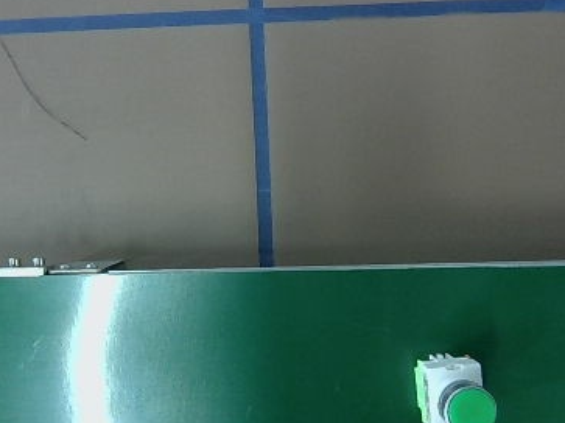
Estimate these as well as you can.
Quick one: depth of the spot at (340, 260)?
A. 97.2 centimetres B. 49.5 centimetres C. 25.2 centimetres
B. 49.5 centimetres
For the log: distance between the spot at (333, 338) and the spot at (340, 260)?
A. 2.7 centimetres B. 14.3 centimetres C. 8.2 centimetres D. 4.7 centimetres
C. 8.2 centimetres
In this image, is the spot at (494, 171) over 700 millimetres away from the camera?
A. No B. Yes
A. No
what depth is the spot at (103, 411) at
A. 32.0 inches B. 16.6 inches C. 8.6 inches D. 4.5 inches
B. 16.6 inches
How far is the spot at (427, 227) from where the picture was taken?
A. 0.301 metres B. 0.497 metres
B. 0.497 metres
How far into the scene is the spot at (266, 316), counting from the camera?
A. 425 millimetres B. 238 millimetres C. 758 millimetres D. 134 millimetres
A. 425 millimetres
